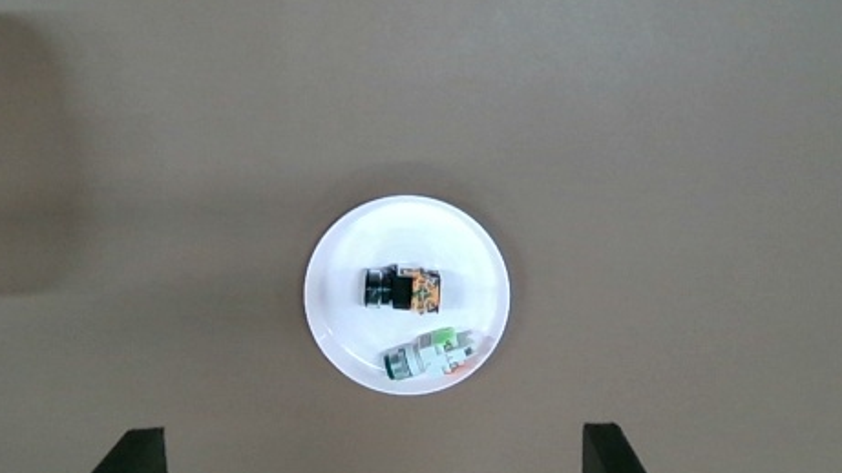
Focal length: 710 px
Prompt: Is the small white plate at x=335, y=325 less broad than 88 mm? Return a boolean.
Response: false

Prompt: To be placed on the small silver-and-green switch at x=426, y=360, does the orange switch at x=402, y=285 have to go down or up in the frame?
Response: down

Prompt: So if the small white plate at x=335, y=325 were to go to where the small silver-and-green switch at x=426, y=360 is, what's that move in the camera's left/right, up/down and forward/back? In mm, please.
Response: 84 mm right; 27 mm down; 21 mm back

